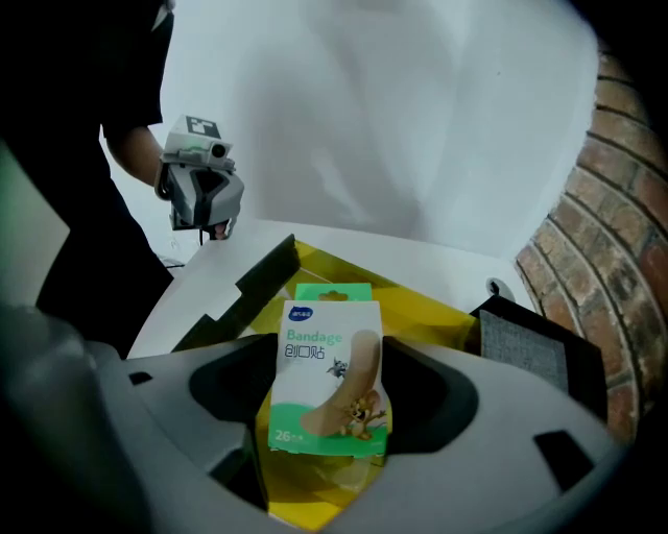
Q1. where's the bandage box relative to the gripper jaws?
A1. It's between the two black-padded jaws, above the yellow container.

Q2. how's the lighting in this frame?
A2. Dim, with dark vignetted corners

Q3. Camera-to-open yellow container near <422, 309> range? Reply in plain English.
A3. Relative to the camera, the open yellow container near <422, 309> sits at a depth of 0.144 m.

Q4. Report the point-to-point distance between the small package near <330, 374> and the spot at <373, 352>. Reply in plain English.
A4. The 3D distance between the small package near <330, 374> and the spot at <373, 352> comes to 0.028 m.

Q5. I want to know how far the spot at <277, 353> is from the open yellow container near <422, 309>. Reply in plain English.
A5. The real-world distance between the spot at <277, 353> and the open yellow container near <422, 309> is approximately 0.138 m.

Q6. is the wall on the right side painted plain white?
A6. No, the right side shows a brick pattern.

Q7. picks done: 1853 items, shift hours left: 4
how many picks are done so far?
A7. 1853 items have been picked so far.

